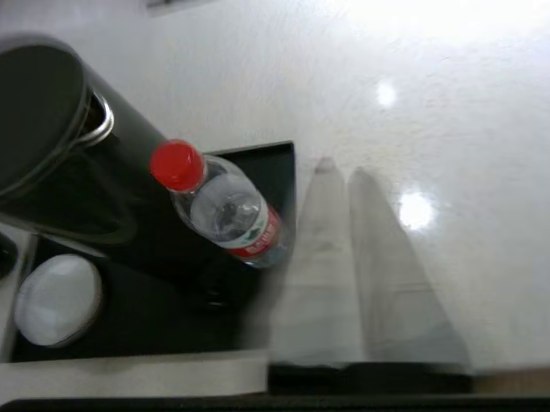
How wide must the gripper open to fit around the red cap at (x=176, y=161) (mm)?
Close to 35 mm.
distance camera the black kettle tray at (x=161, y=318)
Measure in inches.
That's 16.7 in.
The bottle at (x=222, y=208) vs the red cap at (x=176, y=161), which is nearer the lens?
That would be the red cap.
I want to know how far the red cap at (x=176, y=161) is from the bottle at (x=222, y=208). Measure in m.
The distance is about 0.059 m.
